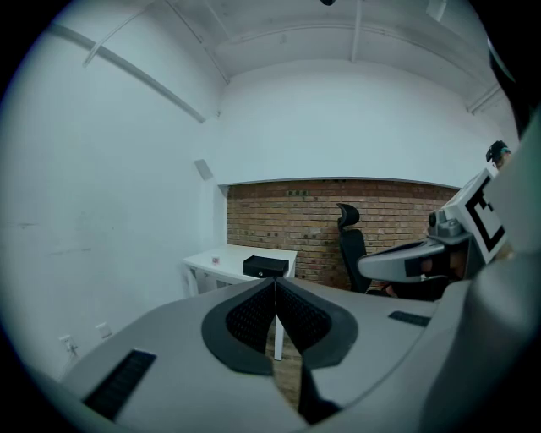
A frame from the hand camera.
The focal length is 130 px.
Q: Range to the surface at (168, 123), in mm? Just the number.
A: 750
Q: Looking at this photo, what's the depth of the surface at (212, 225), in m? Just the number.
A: 1.199
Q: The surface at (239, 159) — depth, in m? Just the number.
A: 1.165
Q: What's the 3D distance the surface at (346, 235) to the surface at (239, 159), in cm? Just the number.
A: 113.3
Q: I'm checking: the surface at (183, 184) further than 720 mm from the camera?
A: Yep
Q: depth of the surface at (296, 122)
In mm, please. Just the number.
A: 1002
